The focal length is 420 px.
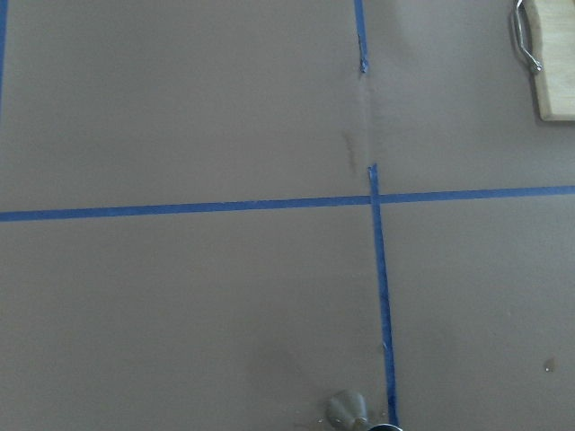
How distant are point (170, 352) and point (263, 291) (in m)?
0.107

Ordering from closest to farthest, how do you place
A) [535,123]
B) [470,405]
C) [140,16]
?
[470,405] → [140,16] → [535,123]

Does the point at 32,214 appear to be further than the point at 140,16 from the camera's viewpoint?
No

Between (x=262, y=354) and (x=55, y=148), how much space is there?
29.7 cm

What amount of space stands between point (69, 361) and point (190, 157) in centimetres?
23.0

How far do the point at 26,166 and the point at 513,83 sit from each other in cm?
56.1

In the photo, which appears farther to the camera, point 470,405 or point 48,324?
point 470,405

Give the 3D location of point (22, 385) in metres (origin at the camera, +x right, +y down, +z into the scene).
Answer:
(-0.243, 0.154, 0.381)

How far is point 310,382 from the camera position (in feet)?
1.360

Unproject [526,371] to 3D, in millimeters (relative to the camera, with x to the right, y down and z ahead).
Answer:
(256, 165, 447)

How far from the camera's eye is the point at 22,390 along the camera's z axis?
381mm

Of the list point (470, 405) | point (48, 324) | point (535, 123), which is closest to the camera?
point (48, 324)

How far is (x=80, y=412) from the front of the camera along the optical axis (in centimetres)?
38.3

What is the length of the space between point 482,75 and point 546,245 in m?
0.217

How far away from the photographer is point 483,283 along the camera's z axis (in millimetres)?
461

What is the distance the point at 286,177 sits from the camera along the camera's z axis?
455 mm

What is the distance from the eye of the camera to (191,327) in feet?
1.349

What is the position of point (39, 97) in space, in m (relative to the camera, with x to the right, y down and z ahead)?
(-0.261, -0.126, 0.436)

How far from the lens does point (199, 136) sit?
45.0 cm

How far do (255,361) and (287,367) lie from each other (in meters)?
0.032

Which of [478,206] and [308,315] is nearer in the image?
[308,315]

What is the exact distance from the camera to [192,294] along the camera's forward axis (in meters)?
0.417

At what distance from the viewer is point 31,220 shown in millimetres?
411
